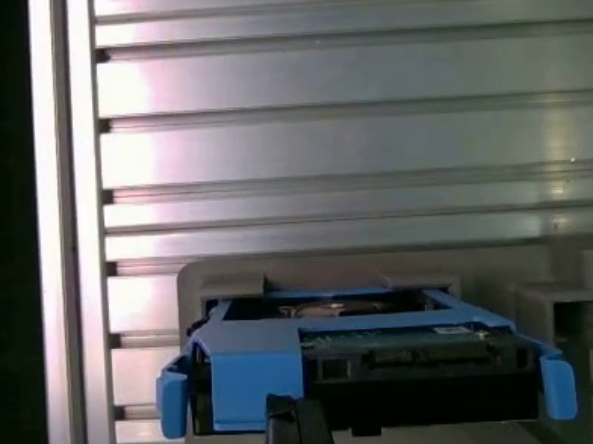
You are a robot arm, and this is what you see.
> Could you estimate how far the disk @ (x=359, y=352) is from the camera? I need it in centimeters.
17.8
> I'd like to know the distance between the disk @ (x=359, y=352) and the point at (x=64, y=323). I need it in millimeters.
208
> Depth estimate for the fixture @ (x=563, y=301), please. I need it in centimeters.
28.8
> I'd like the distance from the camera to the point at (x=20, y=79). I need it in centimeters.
109.9
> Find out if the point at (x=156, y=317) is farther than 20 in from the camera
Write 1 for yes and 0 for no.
0
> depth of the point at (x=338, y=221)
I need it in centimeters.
33.1
